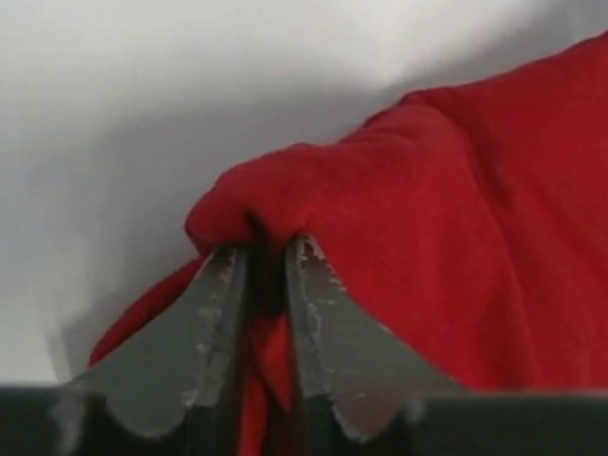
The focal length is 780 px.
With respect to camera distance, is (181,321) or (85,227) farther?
(85,227)

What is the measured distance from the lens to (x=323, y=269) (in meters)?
0.127

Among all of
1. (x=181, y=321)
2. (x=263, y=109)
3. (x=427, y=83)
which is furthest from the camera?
(x=427, y=83)

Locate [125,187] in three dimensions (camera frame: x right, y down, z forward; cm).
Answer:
(-3.8, -0.9, 16.3)

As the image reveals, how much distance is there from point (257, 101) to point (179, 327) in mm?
101

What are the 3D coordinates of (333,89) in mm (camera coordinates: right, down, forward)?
(8, -38, 211)

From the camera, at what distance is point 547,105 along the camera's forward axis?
0.892ft

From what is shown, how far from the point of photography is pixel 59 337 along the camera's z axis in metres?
0.155

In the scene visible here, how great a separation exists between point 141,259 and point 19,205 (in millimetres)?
31

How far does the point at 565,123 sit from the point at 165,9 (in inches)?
6.55

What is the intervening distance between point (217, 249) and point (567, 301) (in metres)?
0.173

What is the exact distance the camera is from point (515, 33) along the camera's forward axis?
0.285m

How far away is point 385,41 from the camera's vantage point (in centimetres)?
22.7

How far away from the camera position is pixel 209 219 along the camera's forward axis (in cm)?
15.8

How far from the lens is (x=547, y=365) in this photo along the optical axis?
262 millimetres

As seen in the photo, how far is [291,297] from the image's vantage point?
0.112 meters

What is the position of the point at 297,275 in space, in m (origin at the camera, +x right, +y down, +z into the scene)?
(-0.001, 0.007, 0.122)

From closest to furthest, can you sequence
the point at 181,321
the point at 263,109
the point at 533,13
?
the point at 181,321
the point at 263,109
the point at 533,13

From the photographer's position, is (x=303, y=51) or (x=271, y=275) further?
(x=303, y=51)

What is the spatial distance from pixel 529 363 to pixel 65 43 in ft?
0.546

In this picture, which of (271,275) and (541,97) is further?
(541,97)

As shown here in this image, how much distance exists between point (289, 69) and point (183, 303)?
10.3 cm

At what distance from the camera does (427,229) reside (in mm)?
215
